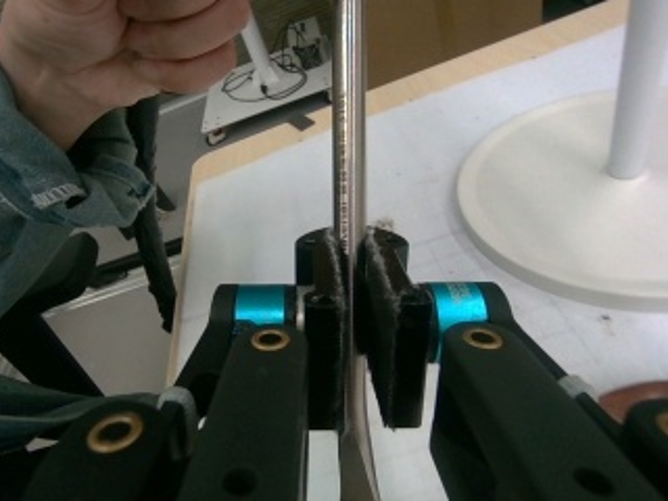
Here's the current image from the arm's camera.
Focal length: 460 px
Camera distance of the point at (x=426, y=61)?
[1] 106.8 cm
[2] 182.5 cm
2

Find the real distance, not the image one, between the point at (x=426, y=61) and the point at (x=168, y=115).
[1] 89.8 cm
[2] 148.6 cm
2

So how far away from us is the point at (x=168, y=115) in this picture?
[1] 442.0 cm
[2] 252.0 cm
2

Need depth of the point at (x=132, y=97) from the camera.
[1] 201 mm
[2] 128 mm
1

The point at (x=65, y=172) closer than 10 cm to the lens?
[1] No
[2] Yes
1

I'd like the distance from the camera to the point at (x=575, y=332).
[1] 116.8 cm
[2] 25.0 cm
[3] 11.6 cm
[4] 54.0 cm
2

